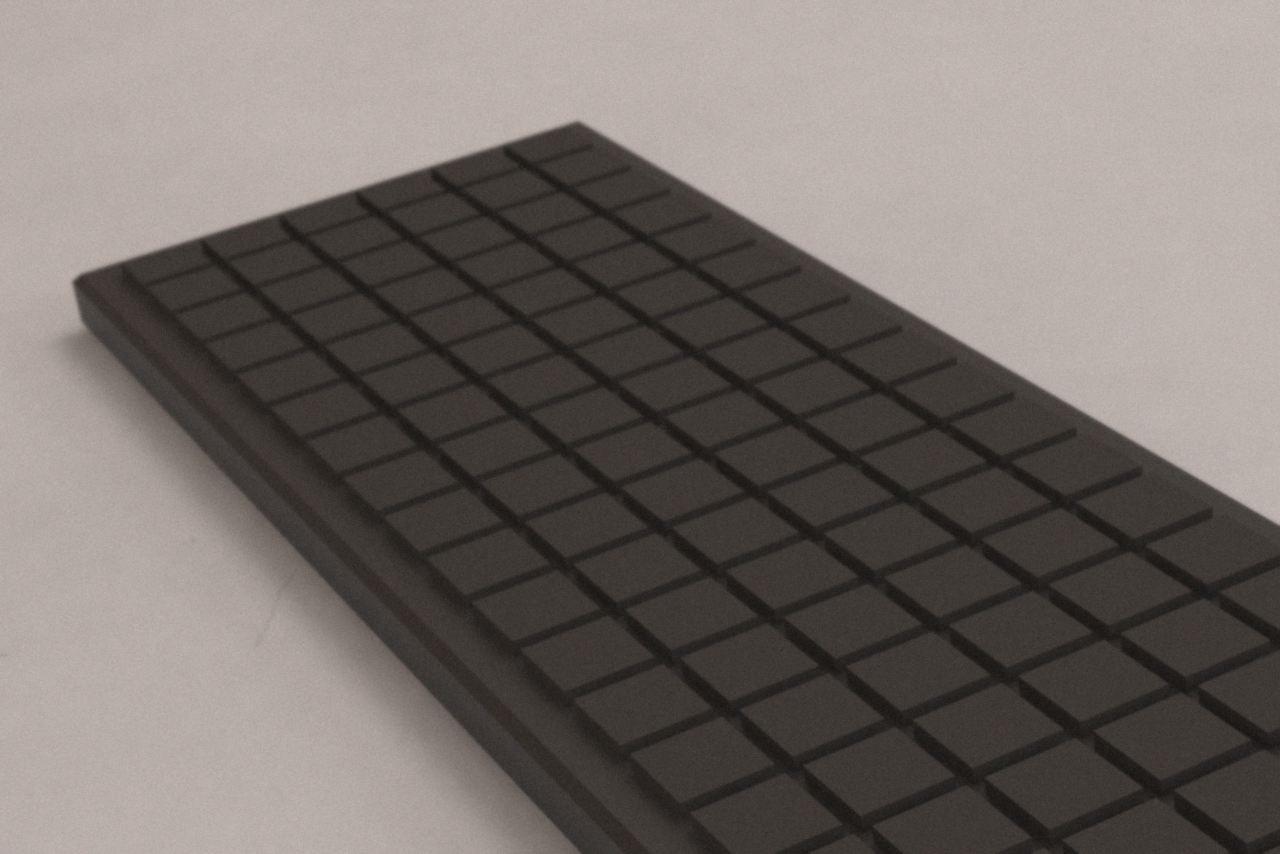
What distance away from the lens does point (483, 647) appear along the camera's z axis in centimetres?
45.2

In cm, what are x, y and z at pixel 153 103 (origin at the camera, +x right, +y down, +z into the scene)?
(-13.4, -8.9, 76.0)

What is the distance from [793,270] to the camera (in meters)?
0.56

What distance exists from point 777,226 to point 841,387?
0.12 metres

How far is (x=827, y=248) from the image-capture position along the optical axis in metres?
0.61

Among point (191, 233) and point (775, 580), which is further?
point (191, 233)

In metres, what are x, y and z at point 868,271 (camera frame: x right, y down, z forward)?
(0.050, -0.034, 0.599)

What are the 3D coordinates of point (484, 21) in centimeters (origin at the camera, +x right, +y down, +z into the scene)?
(-4.4, -11.6, 78.7)

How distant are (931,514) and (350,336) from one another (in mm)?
148

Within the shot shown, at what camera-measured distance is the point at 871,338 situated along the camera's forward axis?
1.741 feet

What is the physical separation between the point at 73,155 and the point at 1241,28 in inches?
12.03

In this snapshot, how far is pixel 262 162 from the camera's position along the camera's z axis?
70.8 cm

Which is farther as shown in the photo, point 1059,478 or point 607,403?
point 607,403

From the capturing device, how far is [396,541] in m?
0.49

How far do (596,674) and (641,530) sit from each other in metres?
0.05

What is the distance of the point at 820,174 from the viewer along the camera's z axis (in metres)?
0.65

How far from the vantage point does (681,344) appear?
1.779 feet

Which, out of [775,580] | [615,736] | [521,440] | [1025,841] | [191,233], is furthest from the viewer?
[191,233]

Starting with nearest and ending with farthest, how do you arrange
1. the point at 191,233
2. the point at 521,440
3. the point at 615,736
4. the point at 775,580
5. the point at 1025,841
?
the point at 1025,841 → the point at 615,736 → the point at 775,580 → the point at 521,440 → the point at 191,233

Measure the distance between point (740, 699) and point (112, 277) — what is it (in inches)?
9.64

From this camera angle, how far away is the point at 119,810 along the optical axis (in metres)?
0.45

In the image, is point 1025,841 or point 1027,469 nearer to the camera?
point 1025,841

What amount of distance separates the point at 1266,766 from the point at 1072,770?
0.03 m
